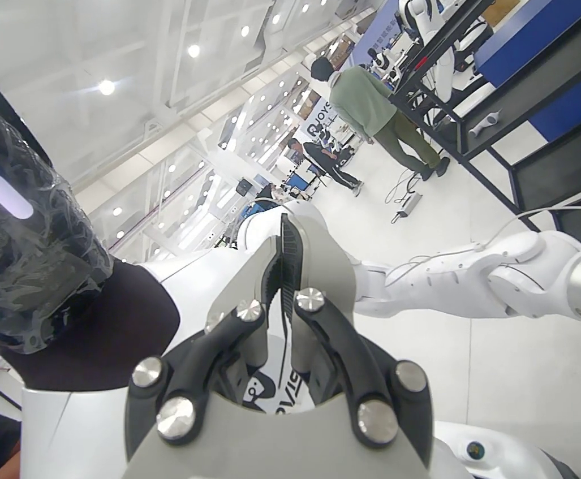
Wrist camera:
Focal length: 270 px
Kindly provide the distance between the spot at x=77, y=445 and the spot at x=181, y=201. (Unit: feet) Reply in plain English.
The straight-line distance between the spot at x=77, y=445 and the spot at x=181, y=201 is 20.2 ft.
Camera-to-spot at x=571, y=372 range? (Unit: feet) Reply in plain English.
In camera coordinates, the spot at x=571, y=372 has a depth of 3.1 ft.
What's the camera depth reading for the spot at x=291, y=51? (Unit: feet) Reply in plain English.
By my estimate, the spot at x=291, y=51 is 20.5 ft from the camera.
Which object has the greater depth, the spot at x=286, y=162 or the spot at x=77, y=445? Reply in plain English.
Measured from the camera, the farther of the spot at x=286, y=162 and the spot at x=77, y=445 is the spot at x=286, y=162.
